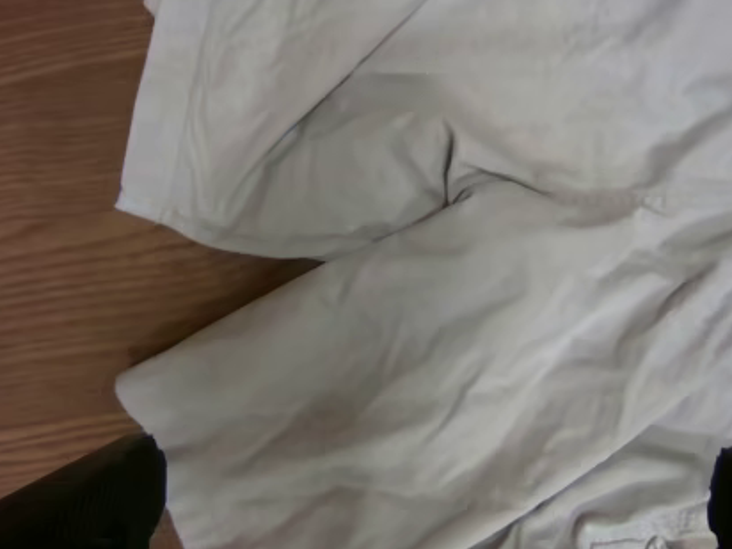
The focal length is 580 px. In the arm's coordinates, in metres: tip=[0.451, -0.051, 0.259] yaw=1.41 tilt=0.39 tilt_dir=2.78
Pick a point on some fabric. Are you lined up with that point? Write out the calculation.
Fabric: at (626, 180)
Where the gripper would land: (404, 286)
Offset right in the image ≈ 0.140 m
Offset up in the image ≈ 0.068 m
Image right, in the arm's axes = (cos(yaw), sin(yaw)) = (cos(1.41), sin(1.41)) = (0.160, 0.987)
Image up, in the arm's axes = (-sin(yaw), cos(yaw)) = (-0.987, 0.160)
Move = offset right × image right + offset up × image up = 0.140 × (0.160, 0.987) + 0.068 × (-0.987, 0.160) = (-0.045, 0.149) m
Target = tip + move = (0.451, -0.051) + (-0.045, 0.149) = (0.406, 0.098) m
Length of the move = √((-0.045)² + 0.149²) = 0.156 m
Lined up (within 0.02 m)? 0.156 ≥ 0.02, so no
